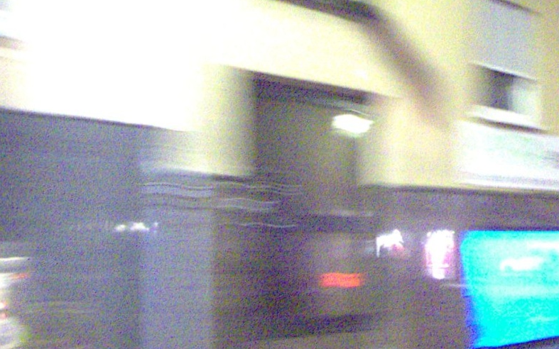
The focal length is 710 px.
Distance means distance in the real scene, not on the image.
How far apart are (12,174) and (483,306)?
5.48 m

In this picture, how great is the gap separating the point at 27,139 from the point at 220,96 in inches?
60.4

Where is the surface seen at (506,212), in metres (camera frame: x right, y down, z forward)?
(2.54, 0.39, 7.61)

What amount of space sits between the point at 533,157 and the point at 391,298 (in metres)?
2.81

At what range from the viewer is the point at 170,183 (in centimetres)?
552

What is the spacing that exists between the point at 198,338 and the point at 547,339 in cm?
468

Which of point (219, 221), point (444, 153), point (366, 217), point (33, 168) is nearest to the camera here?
point (33, 168)

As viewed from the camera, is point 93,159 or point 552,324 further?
point 552,324

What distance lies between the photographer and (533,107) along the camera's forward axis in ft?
27.3

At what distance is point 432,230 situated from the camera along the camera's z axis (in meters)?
6.97

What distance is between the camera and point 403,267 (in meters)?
6.71

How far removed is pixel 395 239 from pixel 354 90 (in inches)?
57.1

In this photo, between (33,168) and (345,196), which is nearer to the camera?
(33,168)

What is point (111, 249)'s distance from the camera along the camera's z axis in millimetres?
5233

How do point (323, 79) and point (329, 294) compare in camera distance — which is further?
point (329, 294)

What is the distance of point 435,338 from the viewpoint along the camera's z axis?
6827 mm

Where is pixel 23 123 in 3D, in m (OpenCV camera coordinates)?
(-1.62, -0.30, 5.01)

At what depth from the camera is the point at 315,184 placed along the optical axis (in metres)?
8.14

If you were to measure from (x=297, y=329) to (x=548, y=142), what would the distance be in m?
4.11

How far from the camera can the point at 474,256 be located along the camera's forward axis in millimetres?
7278

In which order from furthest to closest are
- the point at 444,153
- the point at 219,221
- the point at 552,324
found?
1. the point at 552,324
2. the point at 444,153
3. the point at 219,221

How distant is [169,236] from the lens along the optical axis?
18.0 feet

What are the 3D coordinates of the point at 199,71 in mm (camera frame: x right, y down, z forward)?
(-598, -777, 5870)
